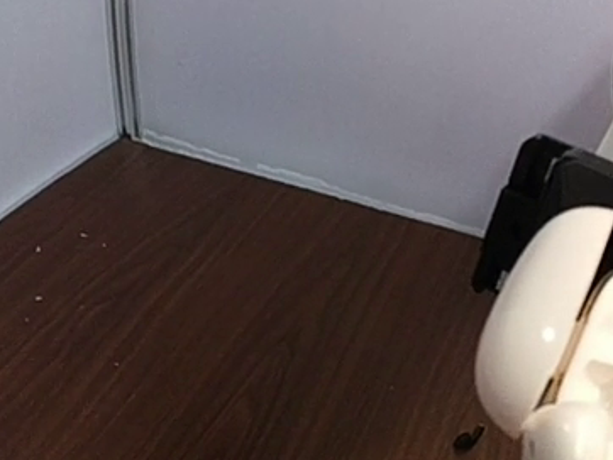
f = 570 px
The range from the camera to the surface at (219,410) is 465 mm.
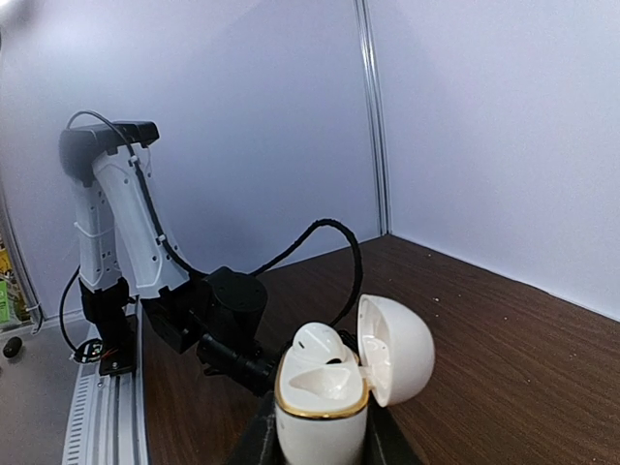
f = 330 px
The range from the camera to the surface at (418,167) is 826 mm.
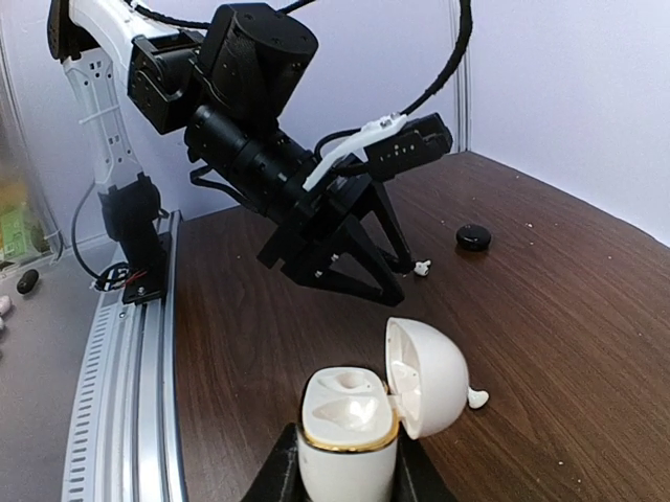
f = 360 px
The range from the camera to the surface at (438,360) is 76 mm.
